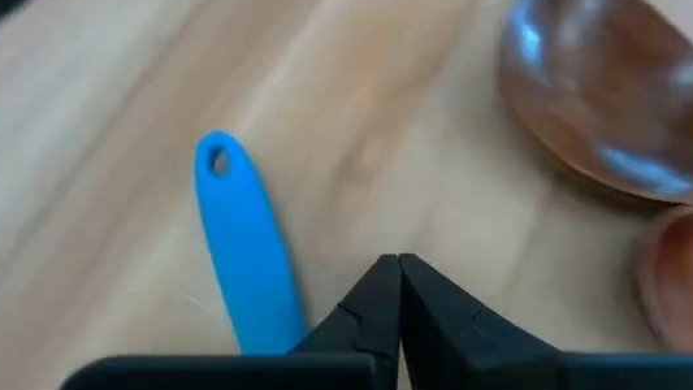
Does the gap between the lens and point (674, 347) exceed 5 centimetres? Yes
What's the range from the camera to point (50, 338)? No need to be exact. Don't use digits. Ten centimetres
What's the depth to point (532, 100)? No need to be exact. Don't use digits. Twelve centimetres
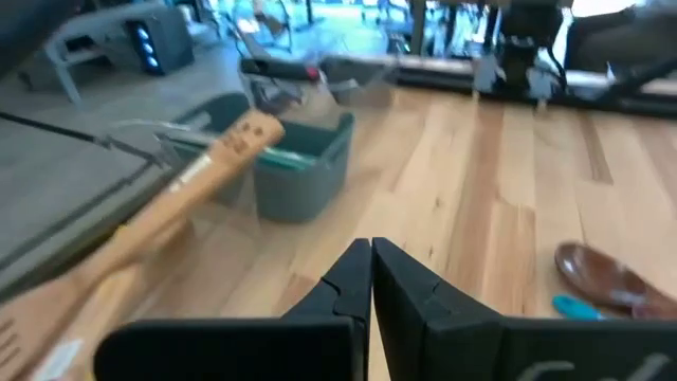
Does the gap between the lens and point (146, 94) exceed 200 centimetres? Yes
What's the range from the camera to point (196, 55)? No need to be exact. Don't use digits. Three hundred eighty centimetres
What's the depth to point (69, 133)? No need to be exact. Don't use digits. Two hundred forty-four centimetres
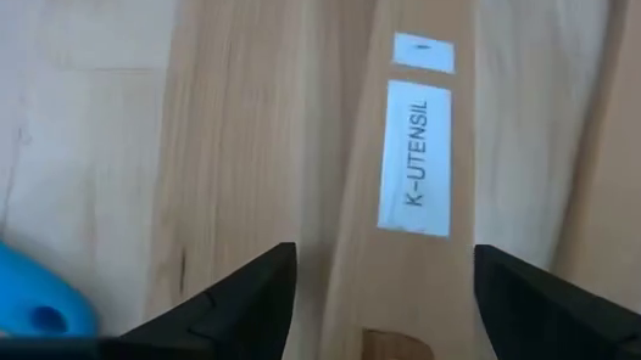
Does the gap between the lens and point (284, 192) exceed 20 centimetres? No
What's the range from the camera to point (479, 37)? No need to be exact. Don't use digits. Twelve centimetres
What's the depth to point (435, 0)? No need to be exact. Don't use digits. Thirteen centimetres
